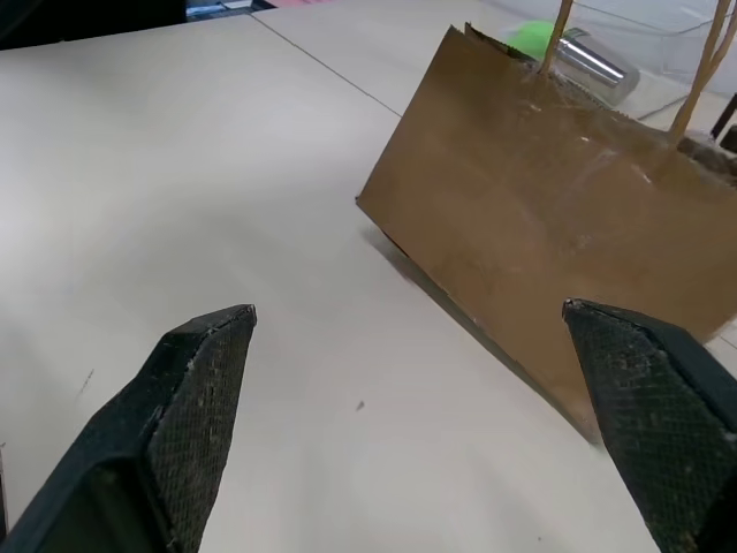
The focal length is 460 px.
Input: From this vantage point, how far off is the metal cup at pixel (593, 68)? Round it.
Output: 0.50 meters.
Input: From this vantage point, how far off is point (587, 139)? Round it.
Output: 0.21 meters.
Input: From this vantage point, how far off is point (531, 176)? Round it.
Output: 0.23 meters.
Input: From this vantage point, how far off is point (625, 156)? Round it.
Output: 0.20 meters.
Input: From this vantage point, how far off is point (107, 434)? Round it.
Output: 0.06 meters.
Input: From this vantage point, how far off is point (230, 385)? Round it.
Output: 0.09 meters.
